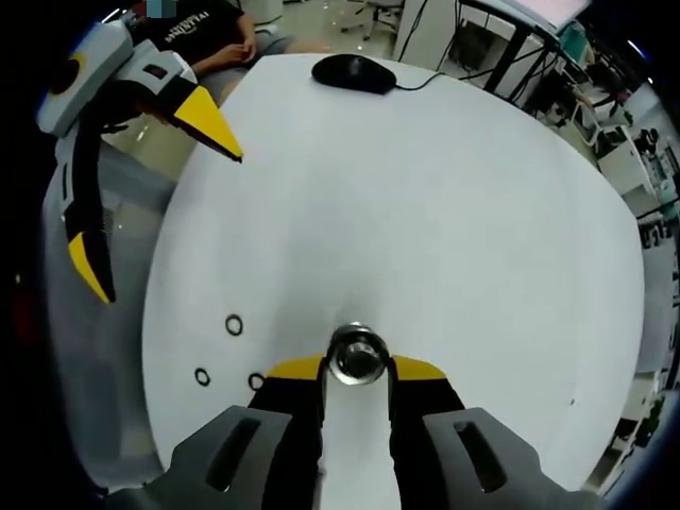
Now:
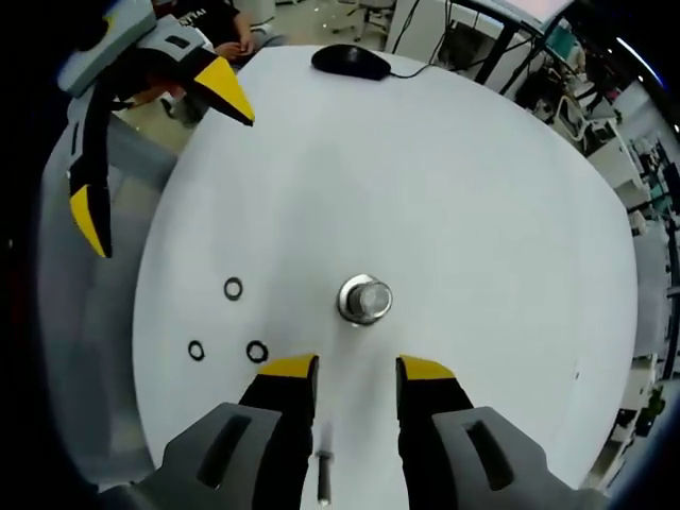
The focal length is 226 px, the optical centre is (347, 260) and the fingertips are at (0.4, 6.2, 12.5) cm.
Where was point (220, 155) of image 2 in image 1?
[218, 182]
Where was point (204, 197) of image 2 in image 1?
[205, 223]
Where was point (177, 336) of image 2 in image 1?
[184, 363]
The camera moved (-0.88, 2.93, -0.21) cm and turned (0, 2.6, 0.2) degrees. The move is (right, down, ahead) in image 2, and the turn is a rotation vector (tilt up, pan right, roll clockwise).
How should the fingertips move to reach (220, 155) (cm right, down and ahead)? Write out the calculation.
Match in image 1: (218, 182)
Lens distortion: too large to triangulate
Estimated depth ≈ 19.1 cm
Right of the camera ≈ -13.4 cm
Down from the camera ≈ -11.0 cm
From the fingertips = (right, down, depth) − fingertips = (-13.4, -11.0, 19.1) − (0.4, 6.2, 12.5) = (-13.8, -17.2, 6.6) cm
Would closing now pinch that exact spot? no
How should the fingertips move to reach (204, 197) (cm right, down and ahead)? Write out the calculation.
Match in image 1: (205, 223)
Lens distortion: too large to triangulate
Estimated depth ≈ 18.0 cm
Right of the camera ≈ -13.8 cm
Down from the camera ≈ -6.1 cm
From the fingertips = (right, down, depth) − fingertips = (-13.8, -6.1, 18.0) − (0.4, 6.2, 12.5) = (-14.2, -12.3, 5.5) cm
Would closing now pinch that exact spot? no
